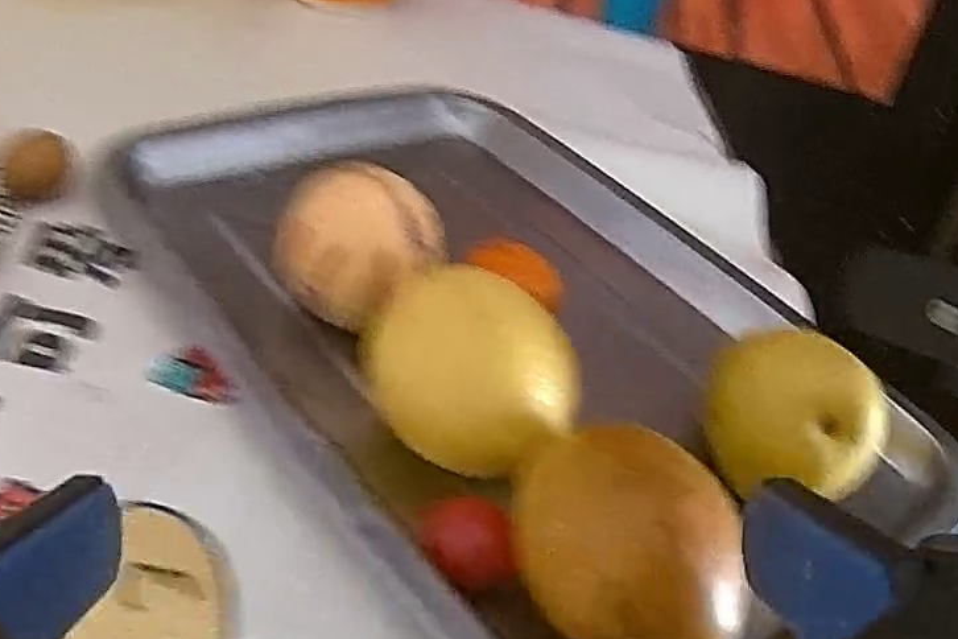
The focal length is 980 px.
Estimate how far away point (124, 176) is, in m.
0.347
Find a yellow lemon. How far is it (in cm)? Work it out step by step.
Location: (469, 367)
Opposite edges: (387, 427), (546, 312)
Apparent size = √((546 − 387)² + (427 − 312)²) = 196 px
Physical size ≈ 5.3 cm
Depth = focal length × physical size / apparent size = 980 × 5.3 / 196 = 26.5 cm
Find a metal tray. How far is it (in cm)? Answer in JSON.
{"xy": [686, 246], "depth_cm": 38.2}
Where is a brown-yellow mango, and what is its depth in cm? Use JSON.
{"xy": [630, 563], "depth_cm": 20.3}
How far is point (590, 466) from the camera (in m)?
0.220
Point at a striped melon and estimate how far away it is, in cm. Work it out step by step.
Location: (358, 242)
Opposite edges: (291, 295), (413, 183)
Apparent size = √((413 − 291)² + (295 − 183)²) = 166 px
Physical size ≈ 5.2 cm
Depth = focal length × physical size / apparent size = 980 × 5.2 / 166 = 30.7 cm
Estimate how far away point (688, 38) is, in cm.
96.2
